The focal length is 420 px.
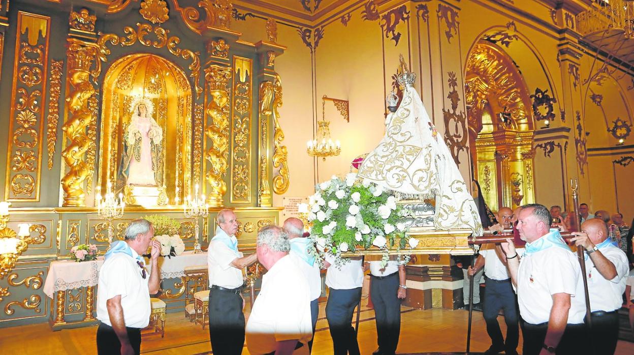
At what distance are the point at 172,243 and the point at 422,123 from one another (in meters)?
4.93

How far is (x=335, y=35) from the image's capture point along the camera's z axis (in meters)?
9.38

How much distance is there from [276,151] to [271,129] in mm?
516

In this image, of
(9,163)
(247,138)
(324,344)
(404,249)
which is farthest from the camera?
(247,138)

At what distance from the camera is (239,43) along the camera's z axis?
821 centimetres

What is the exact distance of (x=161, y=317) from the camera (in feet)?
17.3

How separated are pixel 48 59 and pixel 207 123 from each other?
264 centimetres

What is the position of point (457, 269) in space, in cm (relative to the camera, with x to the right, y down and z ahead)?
(242, 158, 725)

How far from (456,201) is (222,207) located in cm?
579

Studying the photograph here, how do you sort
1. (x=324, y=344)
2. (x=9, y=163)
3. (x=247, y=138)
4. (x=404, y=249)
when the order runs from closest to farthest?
(x=404, y=249)
(x=324, y=344)
(x=9, y=163)
(x=247, y=138)

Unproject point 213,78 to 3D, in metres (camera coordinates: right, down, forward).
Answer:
(-1.94, -1.86, 7.91)

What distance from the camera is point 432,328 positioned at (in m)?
5.83

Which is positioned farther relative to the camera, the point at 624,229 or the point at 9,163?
the point at 624,229

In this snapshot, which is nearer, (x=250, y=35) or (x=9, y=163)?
(x=9, y=163)

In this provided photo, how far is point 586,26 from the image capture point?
1049cm

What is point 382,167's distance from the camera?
282cm

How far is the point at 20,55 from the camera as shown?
6355mm

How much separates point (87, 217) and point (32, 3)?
11.1ft

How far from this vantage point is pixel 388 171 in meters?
2.77

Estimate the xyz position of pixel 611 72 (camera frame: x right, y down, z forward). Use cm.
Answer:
(857, -305, 1227)

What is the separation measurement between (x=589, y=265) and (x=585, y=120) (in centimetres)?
1119

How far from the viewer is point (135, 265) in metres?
3.08

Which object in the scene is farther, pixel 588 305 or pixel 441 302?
pixel 441 302
